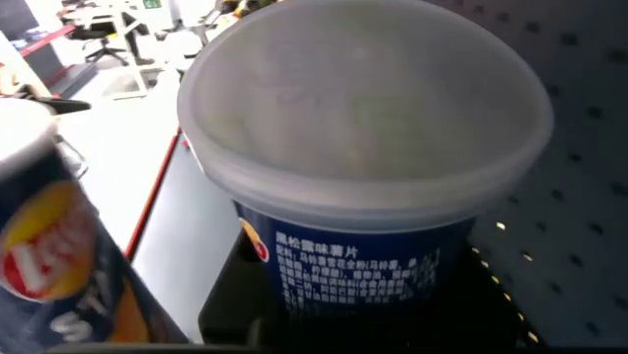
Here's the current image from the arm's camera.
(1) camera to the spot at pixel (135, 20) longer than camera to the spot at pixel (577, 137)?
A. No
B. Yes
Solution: B. Yes
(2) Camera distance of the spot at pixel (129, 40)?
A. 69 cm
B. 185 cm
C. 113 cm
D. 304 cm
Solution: D. 304 cm
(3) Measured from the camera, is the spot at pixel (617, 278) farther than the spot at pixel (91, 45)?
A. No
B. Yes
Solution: A. No
